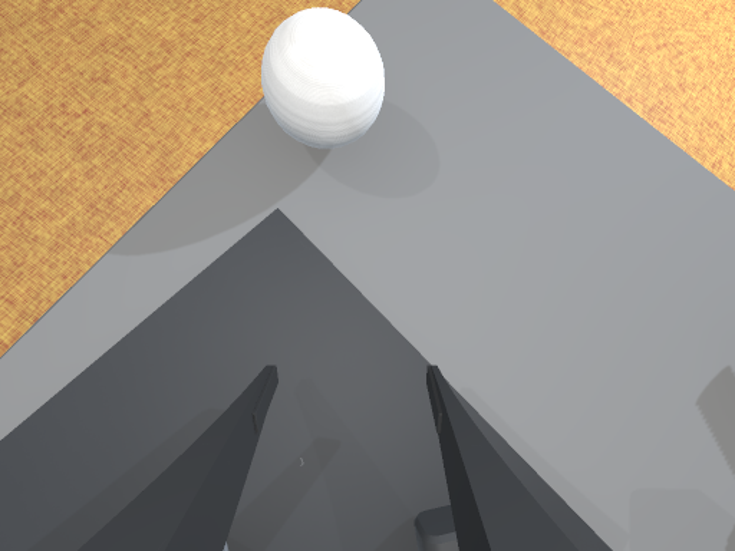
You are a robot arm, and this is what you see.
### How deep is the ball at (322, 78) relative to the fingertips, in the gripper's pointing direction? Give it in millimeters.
Roughly 33 mm.

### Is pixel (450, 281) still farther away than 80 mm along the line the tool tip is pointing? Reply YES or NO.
NO

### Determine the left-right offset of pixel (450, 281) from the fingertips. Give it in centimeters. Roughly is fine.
Just about 5 cm to the right.

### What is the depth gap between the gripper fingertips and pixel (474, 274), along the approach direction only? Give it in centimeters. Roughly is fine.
About 5 cm.

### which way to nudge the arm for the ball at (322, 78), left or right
From what I can see, left.

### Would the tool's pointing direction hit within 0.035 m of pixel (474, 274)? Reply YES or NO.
NO

